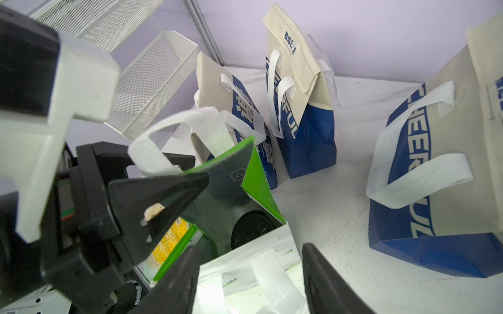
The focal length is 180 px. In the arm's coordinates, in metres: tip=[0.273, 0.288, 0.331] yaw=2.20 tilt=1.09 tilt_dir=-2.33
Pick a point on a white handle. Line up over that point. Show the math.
White handle: pixel (446, 171)
Spot straight below the gripper: (302, 273)
Offset right in the picture ≈ 0.154 m
Offset up in the picture ≈ 0.064 m
Picture right, in the arm's axes = (cos(yaw), sin(yaw)) = (cos(2.20), sin(2.20)) = (-0.589, 0.808)
Picture up, in the arm's axes = (-sin(yaw), cos(yaw)) = (-0.808, -0.589)
Move = offset right × picture right + offset up × picture up = 0.154 × (-0.589, 0.808) + 0.064 × (-0.808, -0.589) = (-0.142, 0.087) m
Goal = tip + move = (0.273, 0.288) + (-0.142, 0.087) = (0.131, 0.375) m
Distance to move = √((-0.142)² + 0.087²) = 0.167 m
Lined up before moving (within 0.02 m)? 0.167 ≥ 0.02, so no
